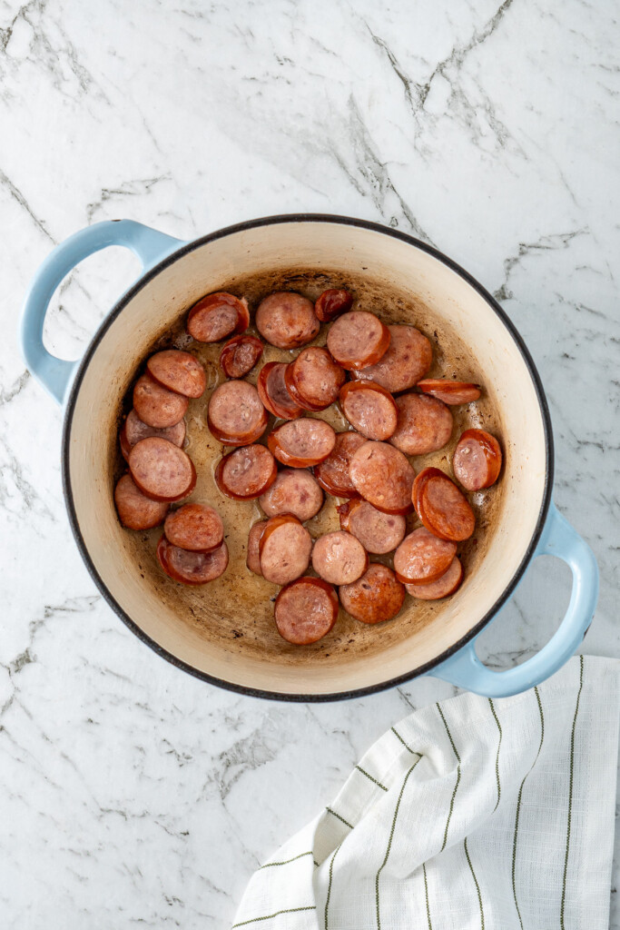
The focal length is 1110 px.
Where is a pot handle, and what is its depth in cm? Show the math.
Location: (562, 638)
Edges: (486, 696), (589, 547)
Apparent span = √((589 - 486)² + (696 - 547)²) = 181 px
Physical span ≈ 9.3 cm
Depth = focal length × physical span / apparent span = 1110 × 9.3 / 181 = 57.0 cm
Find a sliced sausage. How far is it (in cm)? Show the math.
Location: (400, 360)
Edges: (378, 383), (425, 336)
Apparent span = √((425 - 378)² + (383 - 336)²) = 66 px
Physical span ≈ 4.0 cm
Depth = focal length × physical span / apparent span = 1110 × 4.0 / 66 = 67.3 cm
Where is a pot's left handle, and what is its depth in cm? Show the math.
Location: (54, 275)
Edges: (25, 361), (131, 220)
Apparent span = √((131 - 25)² + (361 - 220)²) = 176 px
Physical span ≈ 9.0 cm
Depth = focal length × physical span / apparent span = 1110 × 9.0 / 176 = 56.8 cm
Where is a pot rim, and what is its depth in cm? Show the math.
Location: (314, 221)
Edges: (181, 246), (440, 663)
Apparent span = √((440 - 181)² + (663 - 246)²) = 491 px
Physical span ≈ 25.4 cm
Depth = focal length × physical span / apparent span = 1110 × 25.4 / 491 = 57.4 cm
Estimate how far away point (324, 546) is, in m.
0.67
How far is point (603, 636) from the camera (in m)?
0.68
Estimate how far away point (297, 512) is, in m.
0.67
